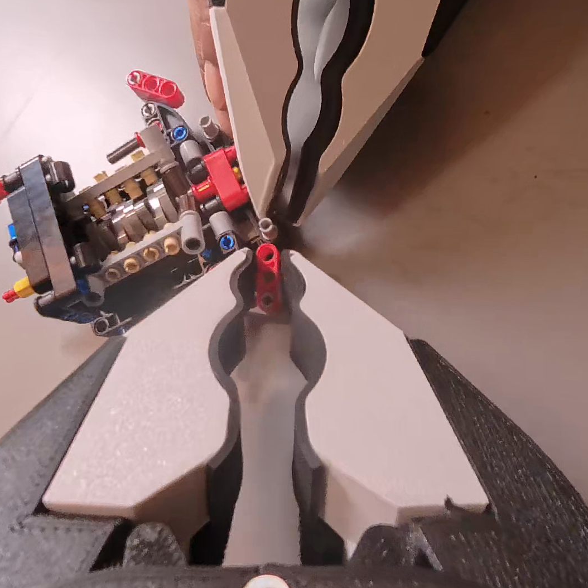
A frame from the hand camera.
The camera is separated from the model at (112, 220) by 16 centimeters.
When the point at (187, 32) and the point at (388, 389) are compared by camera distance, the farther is the point at (187, 32).
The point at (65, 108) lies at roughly 22 centimeters from the camera.
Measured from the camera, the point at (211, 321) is 10 centimeters away.
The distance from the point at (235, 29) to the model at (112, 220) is 8 centimeters.
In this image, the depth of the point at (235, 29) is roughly 12 centimeters.
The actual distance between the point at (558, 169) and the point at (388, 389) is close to 12 centimeters.
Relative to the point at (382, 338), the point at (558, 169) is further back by 7 centimeters.
